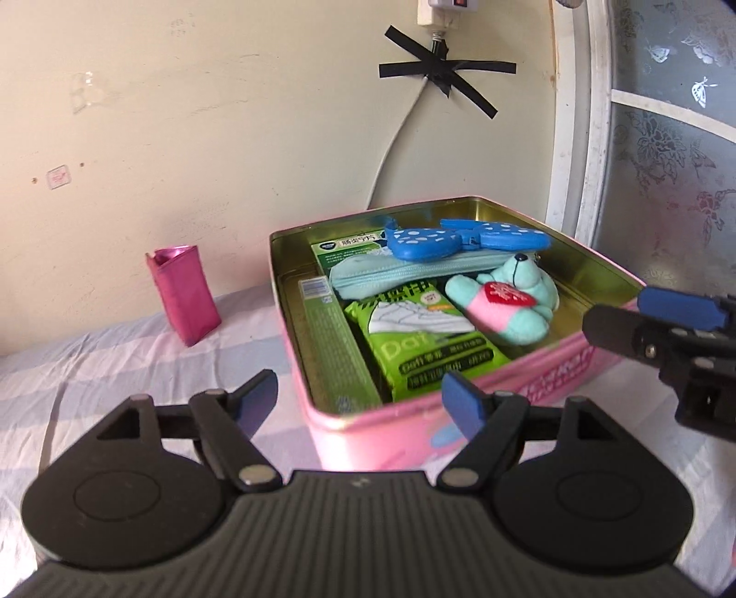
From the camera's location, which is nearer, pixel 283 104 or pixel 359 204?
pixel 283 104

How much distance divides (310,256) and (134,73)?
1.045 ft

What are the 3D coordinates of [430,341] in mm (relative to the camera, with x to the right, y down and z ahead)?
(50, 31, 231)

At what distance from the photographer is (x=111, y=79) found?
9.58 inches

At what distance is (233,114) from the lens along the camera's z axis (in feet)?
1.06

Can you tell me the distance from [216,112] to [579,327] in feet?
1.45

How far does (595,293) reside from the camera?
0.955 ft

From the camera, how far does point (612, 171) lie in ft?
1.45

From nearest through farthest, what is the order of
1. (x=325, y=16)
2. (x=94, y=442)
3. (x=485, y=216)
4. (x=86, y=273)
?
(x=94, y=442) → (x=325, y=16) → (x=86, y=273) → (x=485, y=216)

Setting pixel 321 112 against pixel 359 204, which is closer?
pixel 321 112

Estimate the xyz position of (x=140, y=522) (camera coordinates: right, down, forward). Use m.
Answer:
(-0.038, 0.040, 0.041)

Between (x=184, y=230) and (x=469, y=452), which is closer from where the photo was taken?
(x=469, y=452)

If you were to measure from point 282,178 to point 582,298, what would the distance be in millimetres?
367

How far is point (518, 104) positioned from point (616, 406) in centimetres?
45.2

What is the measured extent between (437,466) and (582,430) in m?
0.14

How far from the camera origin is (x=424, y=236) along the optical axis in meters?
0.29

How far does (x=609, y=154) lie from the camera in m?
0.43

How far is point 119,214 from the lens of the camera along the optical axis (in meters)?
0.33

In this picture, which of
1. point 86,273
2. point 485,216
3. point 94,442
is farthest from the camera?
point 485,216

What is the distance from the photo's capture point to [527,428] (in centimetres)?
8.5

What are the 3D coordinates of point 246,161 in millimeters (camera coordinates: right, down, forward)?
(-128, -153, 356)

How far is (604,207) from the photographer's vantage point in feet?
1.59

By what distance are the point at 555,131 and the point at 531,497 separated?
2.029 feet
